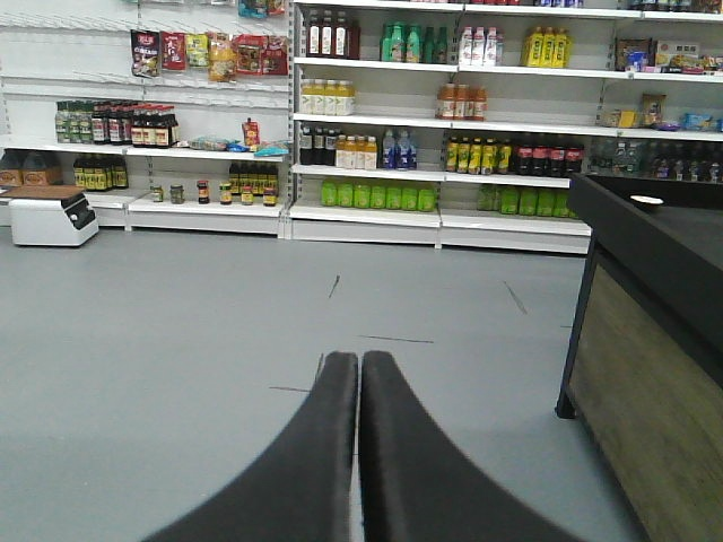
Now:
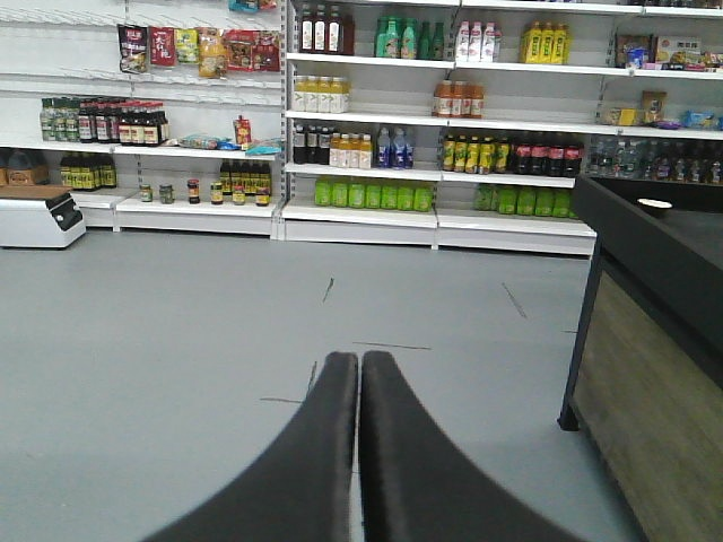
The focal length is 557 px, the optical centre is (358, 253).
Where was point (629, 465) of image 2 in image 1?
[620, 446]
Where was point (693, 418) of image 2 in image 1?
[677, 397]
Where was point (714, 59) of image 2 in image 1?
[712, 62]
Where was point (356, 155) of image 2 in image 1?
[361, 156]
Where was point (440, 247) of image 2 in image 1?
[443, 246]
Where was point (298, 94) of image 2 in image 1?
[306, 97]
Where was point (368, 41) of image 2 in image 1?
[374, 45]
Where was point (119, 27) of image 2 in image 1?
[132, 32]
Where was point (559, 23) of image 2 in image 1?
[560, 27]
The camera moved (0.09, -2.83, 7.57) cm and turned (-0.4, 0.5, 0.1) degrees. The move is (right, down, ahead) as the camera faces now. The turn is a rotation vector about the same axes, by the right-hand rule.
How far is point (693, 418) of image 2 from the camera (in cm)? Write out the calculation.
Match in image 1: (677, 397)
Lens distortion: small
With the camera's turn undone = (677, 397) rotated by (0.4, -0.5, -0.1) degrees = (670, 392)
Disparity in y = 392 − 418 = -26 px
Pixels from centre = 392 − 253 = 139 px
Depth = (focal length × move down − pixels from centre × move ahead) / disparity = (557 × (-2.83) − 139 × 7.57) / (-26) = (-1576.31 − 1052.23) / (-26) = -2628.54 / (-26) = 101.1 cm
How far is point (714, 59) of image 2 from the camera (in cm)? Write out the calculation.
Match in image 1: (712, 62)
Lens distortion: small
With the camera's turn undone = (712, 62) rotated by (0.4, -0.5, -0.1) degrees = (706, 58)
Disparity in x = 706 − 714 = -8 px, too small to triangulate
Depth by eye ≈ 299.2 cm
